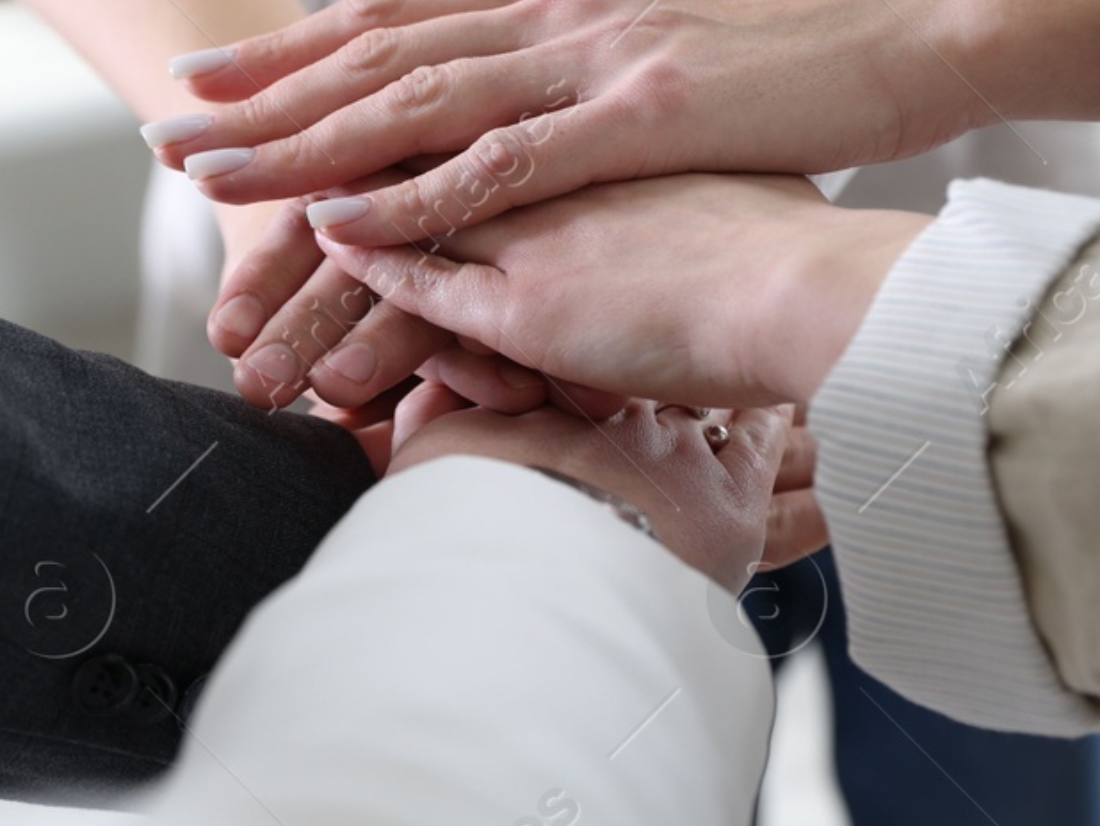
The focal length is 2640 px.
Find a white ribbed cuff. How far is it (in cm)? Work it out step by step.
Position in the image: (942, 460)
Edges: (937, 709), (965, 180)
Apparent size = sqrt((965 - 937)**2 + (709 - 180)**2) = 530 px
Actual size ~ 10.5 cm
Distance from the camera = focal length * actual size / apparent size = 2640 * 10.5 / 530 = 52.3 cm
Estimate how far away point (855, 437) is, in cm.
52.1
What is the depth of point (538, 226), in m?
0.632
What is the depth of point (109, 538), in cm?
55.6
